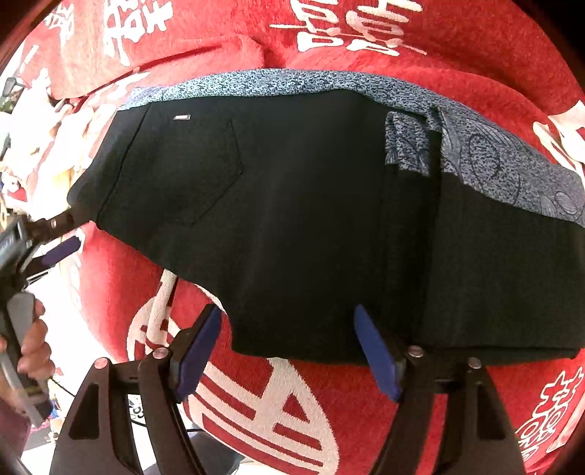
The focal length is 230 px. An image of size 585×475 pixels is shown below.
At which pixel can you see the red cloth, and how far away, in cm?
(341, 394), 11.8 cm

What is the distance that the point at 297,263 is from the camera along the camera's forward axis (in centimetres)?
12.9

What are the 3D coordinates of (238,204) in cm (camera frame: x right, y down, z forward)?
(-3.5, -3.1, 15.3)

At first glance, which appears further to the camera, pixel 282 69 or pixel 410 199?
pixel 282 69

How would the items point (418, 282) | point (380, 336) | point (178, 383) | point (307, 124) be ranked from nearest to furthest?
point (178, 383) < point (380, 336) < point (418, 282) < point (307, 124)

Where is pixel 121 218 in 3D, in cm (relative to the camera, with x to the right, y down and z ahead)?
(-16.1, -2.9, 17.1)

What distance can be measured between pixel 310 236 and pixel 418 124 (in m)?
0.105

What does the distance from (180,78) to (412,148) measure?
0.312 metres

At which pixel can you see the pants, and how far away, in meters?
[293,219], 0.133 meters

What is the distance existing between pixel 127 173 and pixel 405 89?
26.1 centimetres

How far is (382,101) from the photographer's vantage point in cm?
12.8

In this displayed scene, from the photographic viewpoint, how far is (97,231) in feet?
0.671

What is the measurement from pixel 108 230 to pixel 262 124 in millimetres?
183

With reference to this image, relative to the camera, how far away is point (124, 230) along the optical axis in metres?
0.171

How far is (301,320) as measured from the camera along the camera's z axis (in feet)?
0.408

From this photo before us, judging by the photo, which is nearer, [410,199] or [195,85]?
[410,199]

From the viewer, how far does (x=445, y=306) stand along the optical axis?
0.297 ft

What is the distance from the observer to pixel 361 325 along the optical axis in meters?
0.102

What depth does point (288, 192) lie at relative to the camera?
13.9 centimetres
